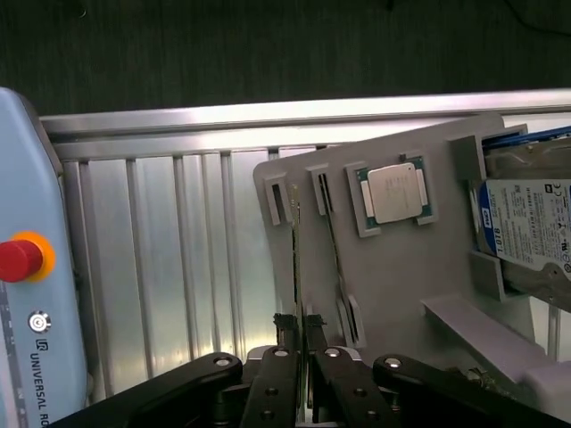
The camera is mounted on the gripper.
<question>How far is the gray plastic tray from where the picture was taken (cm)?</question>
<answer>29.1 cm</answer>
